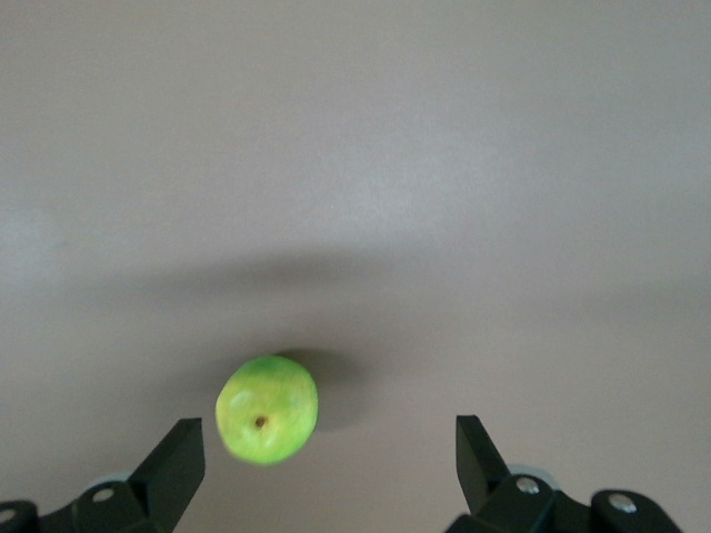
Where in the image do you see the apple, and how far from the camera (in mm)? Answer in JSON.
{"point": [268, 410], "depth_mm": 325}
